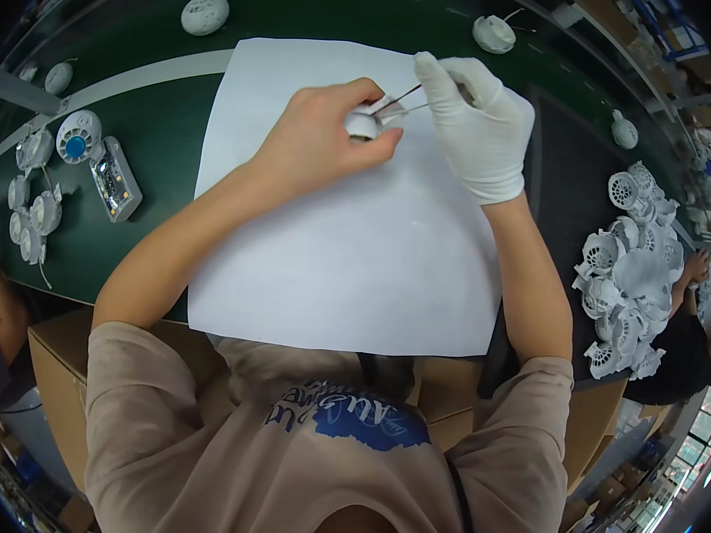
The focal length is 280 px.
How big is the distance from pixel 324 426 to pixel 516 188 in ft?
0.863

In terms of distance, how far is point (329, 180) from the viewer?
0.199 m

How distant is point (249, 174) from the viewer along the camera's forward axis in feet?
0.624

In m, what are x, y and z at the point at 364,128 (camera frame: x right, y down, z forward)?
(0.007, -0.108, 0.195)

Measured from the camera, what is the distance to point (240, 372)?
43.2 centimetres

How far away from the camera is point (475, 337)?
0.310m

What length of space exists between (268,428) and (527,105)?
1.153ft

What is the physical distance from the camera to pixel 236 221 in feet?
0.645

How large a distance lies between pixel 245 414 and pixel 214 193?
0.218 meters

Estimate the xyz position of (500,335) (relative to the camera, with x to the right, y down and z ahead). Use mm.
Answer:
(182, 86, 301)

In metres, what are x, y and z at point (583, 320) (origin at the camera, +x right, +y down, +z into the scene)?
(0.363, 0.083, 0.317)

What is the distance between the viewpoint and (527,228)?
204 millimetres

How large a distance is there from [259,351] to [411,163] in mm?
383

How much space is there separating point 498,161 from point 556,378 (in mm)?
220

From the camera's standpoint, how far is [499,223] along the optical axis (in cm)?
21.1

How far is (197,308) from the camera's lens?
26.4 cm

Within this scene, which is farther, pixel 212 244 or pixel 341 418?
pixel 341 418

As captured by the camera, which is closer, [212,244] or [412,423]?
[212,244]

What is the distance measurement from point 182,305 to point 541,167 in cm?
46.9

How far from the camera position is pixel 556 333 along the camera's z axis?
229 mm
